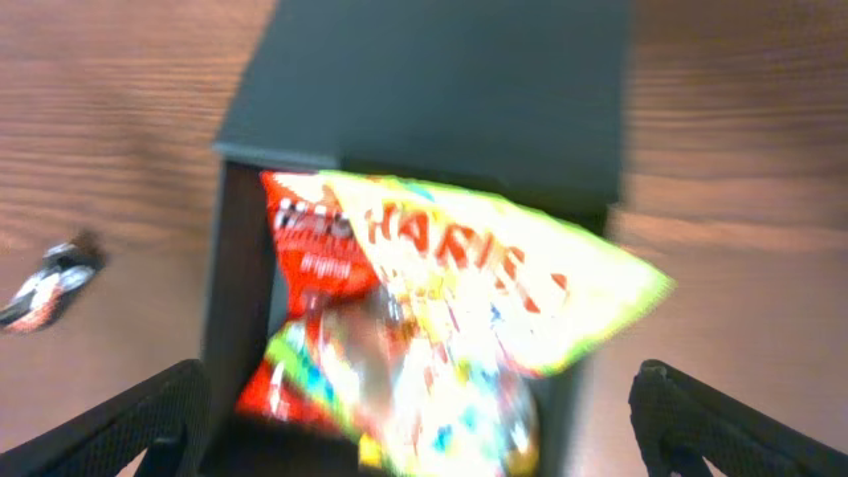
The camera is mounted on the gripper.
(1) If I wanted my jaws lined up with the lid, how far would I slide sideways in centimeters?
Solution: right: 1.5 centimeters
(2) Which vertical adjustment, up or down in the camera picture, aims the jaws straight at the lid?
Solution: up
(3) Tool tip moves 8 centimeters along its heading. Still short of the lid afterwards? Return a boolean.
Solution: true
